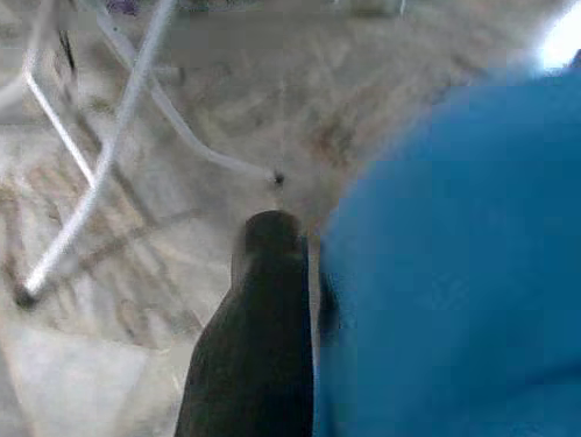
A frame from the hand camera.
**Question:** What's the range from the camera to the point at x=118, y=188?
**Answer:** That's 102.1 cm.

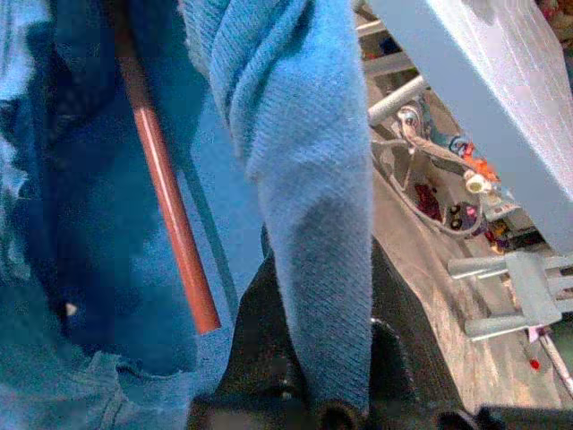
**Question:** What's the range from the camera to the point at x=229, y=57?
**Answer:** That's 6.2 cm.

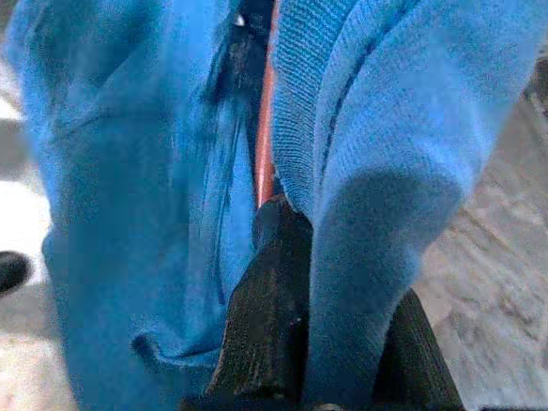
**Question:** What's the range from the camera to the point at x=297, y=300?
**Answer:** That's 6.2 cm.

